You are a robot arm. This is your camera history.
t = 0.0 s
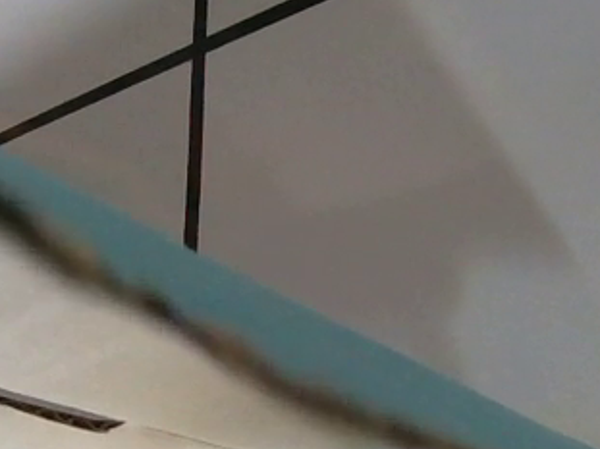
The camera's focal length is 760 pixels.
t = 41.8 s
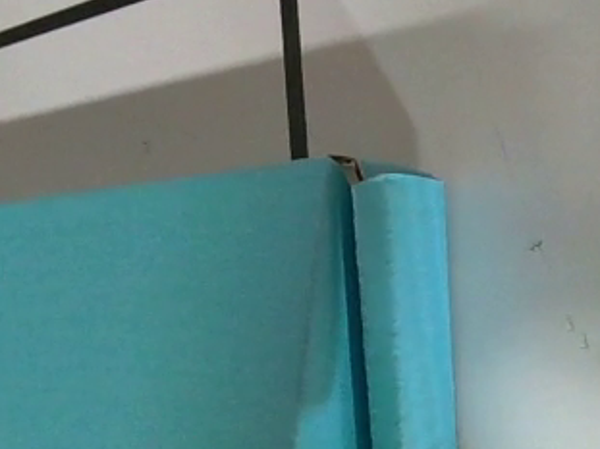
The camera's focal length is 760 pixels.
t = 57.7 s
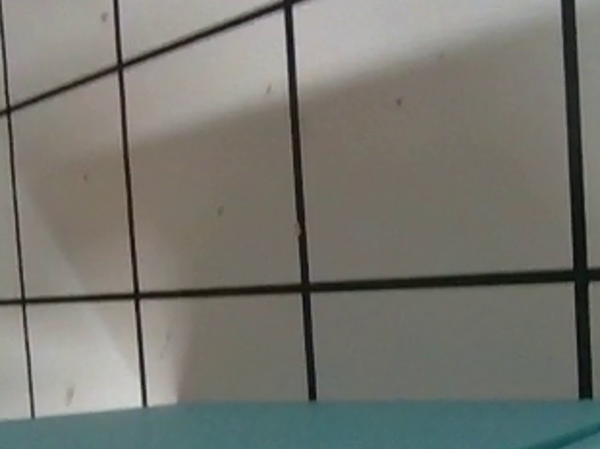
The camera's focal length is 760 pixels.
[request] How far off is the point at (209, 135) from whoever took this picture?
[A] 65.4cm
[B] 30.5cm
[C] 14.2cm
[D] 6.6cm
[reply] B
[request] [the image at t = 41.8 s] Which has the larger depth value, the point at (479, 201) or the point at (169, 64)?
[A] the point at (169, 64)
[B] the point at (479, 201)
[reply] A
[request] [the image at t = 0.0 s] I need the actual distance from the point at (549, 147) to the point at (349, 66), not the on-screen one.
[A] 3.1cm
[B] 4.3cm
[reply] B
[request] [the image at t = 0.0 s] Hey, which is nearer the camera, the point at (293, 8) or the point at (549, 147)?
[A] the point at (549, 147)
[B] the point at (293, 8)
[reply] A
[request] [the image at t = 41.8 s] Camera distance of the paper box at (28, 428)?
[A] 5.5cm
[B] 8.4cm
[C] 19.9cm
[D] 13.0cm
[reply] D
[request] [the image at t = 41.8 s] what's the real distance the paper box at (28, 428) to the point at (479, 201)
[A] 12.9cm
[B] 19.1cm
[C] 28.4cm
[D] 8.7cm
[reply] D
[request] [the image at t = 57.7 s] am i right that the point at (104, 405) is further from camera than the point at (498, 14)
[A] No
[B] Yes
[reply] B
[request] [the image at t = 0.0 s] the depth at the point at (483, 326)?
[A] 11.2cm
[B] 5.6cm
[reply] A
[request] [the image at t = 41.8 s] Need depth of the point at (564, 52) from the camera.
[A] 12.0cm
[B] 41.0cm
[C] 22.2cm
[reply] A
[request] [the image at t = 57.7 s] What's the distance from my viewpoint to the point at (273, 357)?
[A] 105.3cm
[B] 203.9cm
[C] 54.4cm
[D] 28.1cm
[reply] D
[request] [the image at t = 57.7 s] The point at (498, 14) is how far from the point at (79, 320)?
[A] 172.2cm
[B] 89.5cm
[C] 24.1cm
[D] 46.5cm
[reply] C
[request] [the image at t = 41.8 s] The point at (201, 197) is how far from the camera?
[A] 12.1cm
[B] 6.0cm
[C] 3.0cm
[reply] A
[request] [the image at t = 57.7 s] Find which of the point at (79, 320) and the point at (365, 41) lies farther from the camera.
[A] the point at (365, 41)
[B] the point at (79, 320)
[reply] B
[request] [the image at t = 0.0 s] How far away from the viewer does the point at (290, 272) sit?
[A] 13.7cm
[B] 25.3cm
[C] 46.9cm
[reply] A
